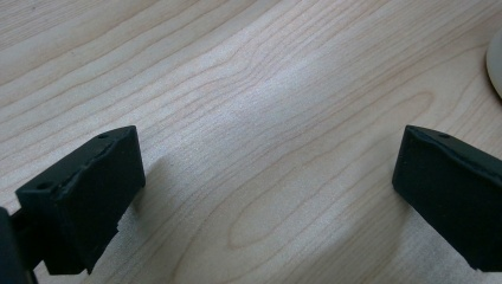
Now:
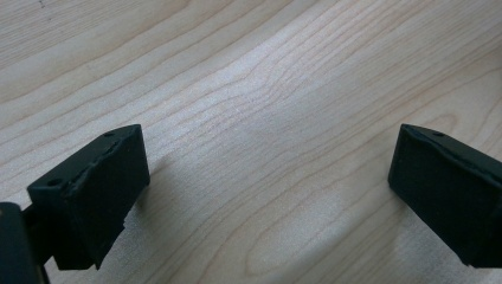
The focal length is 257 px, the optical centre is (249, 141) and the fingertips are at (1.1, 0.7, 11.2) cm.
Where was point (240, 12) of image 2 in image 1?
out of view
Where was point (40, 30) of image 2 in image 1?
[24, 19]
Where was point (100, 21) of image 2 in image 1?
[84, 10]
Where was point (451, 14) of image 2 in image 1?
out of view
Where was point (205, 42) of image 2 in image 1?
[188, 27]
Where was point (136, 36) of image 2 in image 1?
[121, 23]
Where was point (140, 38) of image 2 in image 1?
[124, 25]
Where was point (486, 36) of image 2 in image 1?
[462, 16]
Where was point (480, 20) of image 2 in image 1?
[457, 2]
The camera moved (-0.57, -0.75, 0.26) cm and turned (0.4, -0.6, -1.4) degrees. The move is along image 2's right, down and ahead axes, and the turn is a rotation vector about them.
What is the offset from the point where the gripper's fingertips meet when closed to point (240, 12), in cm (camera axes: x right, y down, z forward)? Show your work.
In image 1: out of view, so can't triangulate
Estimated depth ≈ 12.7 cm
Right of the camera = (x − centre x) × depth / focal length = (240 − 249) × 12.7 / 257 = -0.4 cm
Down from the camera = (y − centre y) × depth / focal length = (12 − 141) × 12.7 / 257 = -6.4 cm
From the fingertips = (right, down, depth) − fingertips = (-0.4, -6.4, 12.7) − (1.1, 0.7, 11.2) = (-1.5, -7.1, 1.5) cm
Would the fingertips close on that exact spot? no
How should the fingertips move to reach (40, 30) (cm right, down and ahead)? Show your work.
In image 1: (24, 19)
Lens distortion: small
Without the rotation = (24, 19) rotated by (-0.4, 0.6, 1.4) degrees = (32, 17)
Shift in y = 17 − 30 = -13 px
Pixels from centre = 17 − 141 = -124 px
Depth = (focal length × move down − pixels from centre × move ahead) / shift = (257 × (-0.75) − (-124) × 0.26) / (-13) = (-192.75 − (-32.24)) / (-13) = -160.51 / (-13) = 12.3 cm
Right of the camera = (x − centre x) × depth / focal length = (40 − 249) × 12.3 / 257 = -10.0 cm
Down from the camera = (y − centre y) × depth / focal length = (30 − 141) × 12.3 / 257 = -5.3 cm
From the fingertips = (right, down, depth) − fingertips = (-10.0, -5.3, 12.3) − (1.1, 0.7, 11.2) = (-11.1, -6.0, 1.1) cm
Would the fingertips close on that exact spot? no
